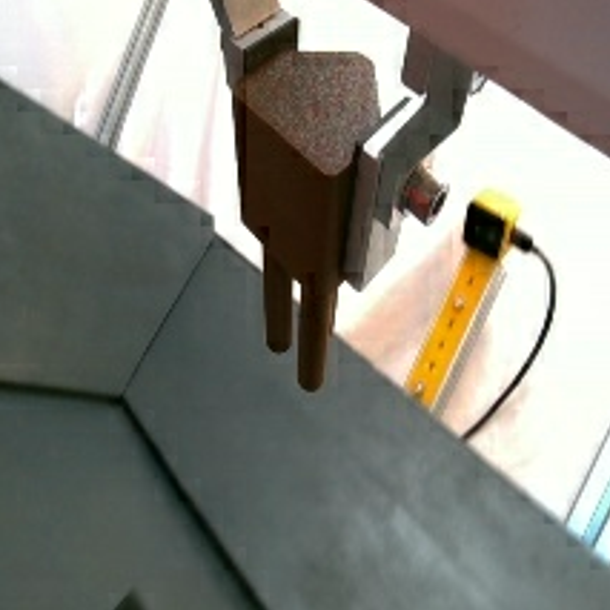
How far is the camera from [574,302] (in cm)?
46.9

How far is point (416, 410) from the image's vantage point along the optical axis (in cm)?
42.5

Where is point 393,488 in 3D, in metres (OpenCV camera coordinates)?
(0.073, 0.115, 0.378)

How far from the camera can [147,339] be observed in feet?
1.57

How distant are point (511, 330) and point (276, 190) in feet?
1.47

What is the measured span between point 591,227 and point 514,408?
0.529 feet

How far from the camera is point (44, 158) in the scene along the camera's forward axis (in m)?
0.41

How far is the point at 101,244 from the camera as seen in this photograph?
1.460 feet

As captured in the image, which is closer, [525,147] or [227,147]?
[525,147]

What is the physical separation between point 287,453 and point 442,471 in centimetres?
13.3

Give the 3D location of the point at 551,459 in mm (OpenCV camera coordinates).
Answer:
(244, 115, 454)

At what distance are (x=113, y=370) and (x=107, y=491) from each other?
0.401ft

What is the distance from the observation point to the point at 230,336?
0.48 m

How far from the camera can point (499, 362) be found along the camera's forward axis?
501mm

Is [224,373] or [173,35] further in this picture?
[173,35]

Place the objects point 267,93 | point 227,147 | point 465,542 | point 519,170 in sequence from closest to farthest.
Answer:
1. point 267,93
2. point 465,542
3. point 519,170
4. point 227,147

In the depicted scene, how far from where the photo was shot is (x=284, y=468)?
1.279 ft

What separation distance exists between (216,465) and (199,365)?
0.10 metres

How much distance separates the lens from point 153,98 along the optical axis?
872mm

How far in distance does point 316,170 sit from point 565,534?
1.152 ft

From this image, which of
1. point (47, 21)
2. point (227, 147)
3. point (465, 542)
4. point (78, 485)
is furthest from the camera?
point (47, 21)

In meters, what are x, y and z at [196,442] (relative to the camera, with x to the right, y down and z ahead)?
(-0.100, 0.094, 0.407)

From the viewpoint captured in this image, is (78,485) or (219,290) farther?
(219,290)
